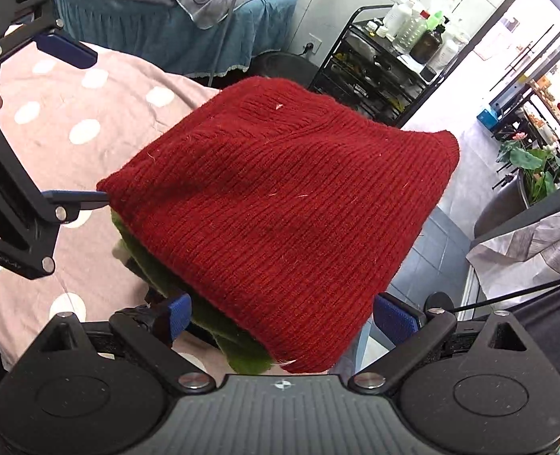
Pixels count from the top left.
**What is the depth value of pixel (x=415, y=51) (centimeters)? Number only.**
73.2

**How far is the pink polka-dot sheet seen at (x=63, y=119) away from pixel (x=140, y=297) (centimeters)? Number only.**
36.2

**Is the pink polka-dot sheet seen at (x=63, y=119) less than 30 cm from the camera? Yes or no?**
no

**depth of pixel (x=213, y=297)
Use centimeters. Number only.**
17.7

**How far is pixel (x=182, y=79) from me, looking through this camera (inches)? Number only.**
20.3

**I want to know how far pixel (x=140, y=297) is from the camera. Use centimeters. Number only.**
33.8

